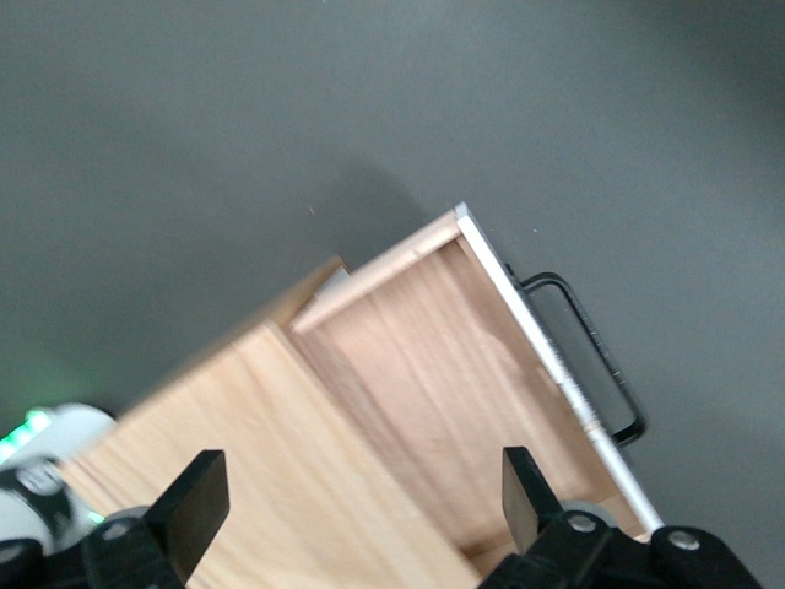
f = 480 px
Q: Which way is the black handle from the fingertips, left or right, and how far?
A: 200 mm right
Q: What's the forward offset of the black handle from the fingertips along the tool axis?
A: about 218 mm
